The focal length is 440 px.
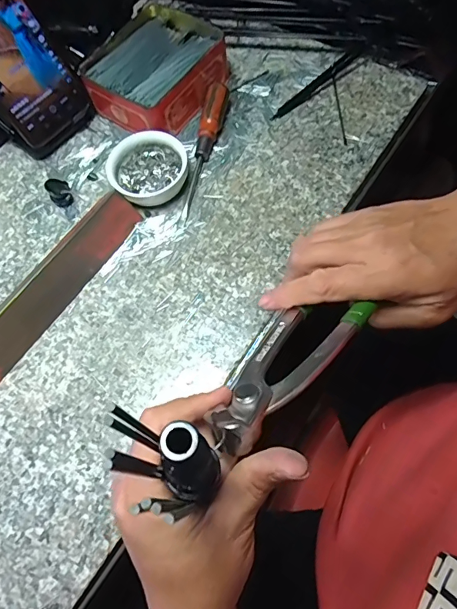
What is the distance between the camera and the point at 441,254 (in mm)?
254

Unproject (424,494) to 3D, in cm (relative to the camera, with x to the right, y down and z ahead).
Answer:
(12.8, 12.4, 28.5)

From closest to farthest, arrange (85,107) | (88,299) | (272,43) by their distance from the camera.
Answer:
1. (88,299)
2. (85,107)
3. (272,43)

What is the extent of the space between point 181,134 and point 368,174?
189 millimetres

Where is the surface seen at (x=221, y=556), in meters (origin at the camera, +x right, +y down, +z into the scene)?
(-0.003, 0.113, 0.196)

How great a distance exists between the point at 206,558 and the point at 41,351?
231mm

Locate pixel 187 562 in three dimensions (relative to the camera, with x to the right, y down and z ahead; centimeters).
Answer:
(-1.8, 11.4, 19.3)

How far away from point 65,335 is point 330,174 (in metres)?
0.277

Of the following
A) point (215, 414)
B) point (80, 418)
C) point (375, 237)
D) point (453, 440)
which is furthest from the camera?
point (80, 418)

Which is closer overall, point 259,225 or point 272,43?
point 259,225

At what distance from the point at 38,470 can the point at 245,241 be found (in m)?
0.244

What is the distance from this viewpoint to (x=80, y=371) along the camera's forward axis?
0.349m

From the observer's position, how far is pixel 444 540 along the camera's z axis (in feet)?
0.770

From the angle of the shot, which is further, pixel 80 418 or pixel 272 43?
pixel 272 43

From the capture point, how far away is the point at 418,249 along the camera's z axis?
0.832ft

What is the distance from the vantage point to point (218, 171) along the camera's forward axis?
0.421 metres

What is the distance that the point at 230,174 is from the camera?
419 millimetres

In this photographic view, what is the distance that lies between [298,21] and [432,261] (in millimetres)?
357

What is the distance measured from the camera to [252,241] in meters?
0.385

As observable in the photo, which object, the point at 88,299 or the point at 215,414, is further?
the point at 88,299

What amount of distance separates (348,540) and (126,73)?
18.33 inches

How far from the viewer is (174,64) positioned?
1.438 ft

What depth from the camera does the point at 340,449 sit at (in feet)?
1.779
